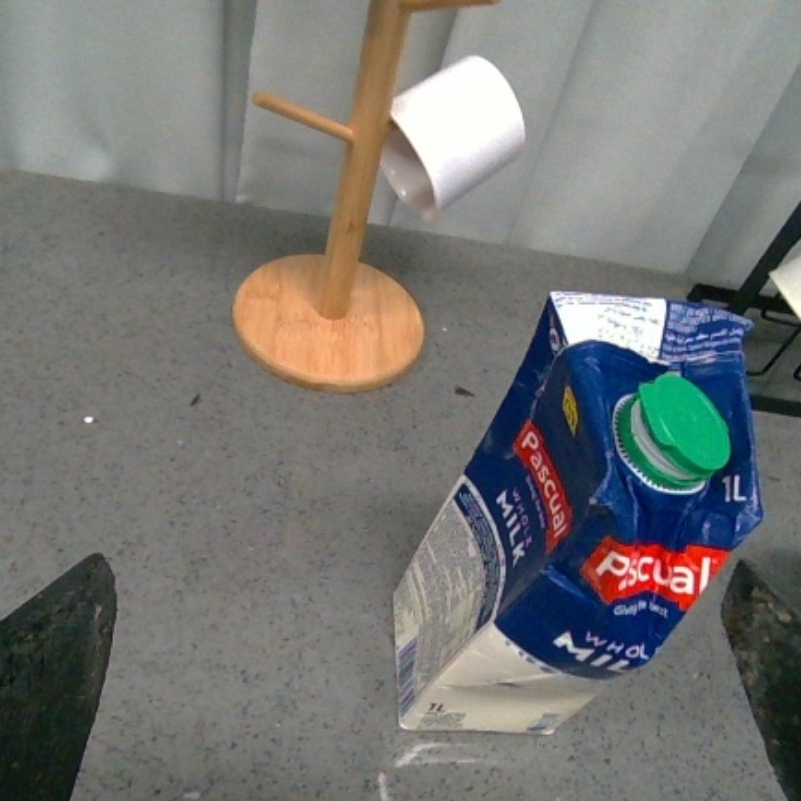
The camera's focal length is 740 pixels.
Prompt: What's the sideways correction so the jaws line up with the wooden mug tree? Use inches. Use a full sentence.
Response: To line the gripper up with the wooden mug tree, it needs to move 0.9 inches left.

